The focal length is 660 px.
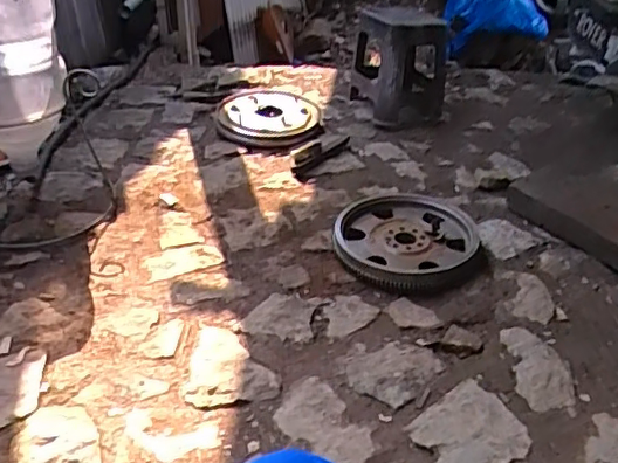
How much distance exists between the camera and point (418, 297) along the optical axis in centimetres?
131.3

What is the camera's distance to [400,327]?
1.260m

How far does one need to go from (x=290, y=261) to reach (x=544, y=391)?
22.58 inches

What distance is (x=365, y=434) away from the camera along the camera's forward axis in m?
1.060

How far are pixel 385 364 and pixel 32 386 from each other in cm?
60.3

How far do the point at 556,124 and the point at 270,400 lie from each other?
1214mm

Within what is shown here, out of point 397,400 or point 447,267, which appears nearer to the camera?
point 397,400

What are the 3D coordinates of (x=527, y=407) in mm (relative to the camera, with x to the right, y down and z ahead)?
(364, 294, 1100)

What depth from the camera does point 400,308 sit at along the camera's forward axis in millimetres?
1293

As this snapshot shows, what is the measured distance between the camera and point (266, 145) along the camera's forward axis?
1.809 m

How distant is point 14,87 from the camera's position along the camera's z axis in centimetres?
127.1

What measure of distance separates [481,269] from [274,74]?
1200mm

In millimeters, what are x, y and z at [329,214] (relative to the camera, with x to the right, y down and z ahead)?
(49, -40, 1571)

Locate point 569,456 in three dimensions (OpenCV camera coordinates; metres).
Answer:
(0.405, 0.351, 1.025)

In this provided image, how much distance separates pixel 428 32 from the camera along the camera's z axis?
71.92 inches

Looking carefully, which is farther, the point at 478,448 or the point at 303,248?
the point at 303,248

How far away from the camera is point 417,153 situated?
180.7cm

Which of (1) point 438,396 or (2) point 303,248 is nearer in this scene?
(1) point 438,396

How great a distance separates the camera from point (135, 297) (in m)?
1.315

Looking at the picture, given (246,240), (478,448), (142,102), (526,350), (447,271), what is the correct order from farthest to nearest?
(142,102), (246,240), (447,271), (526,350), (478,448)

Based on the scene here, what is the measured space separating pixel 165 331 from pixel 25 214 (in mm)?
530

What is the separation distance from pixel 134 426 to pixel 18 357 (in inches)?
10.33

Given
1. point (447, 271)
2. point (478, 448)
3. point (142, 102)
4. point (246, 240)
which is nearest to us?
point (478, 448)
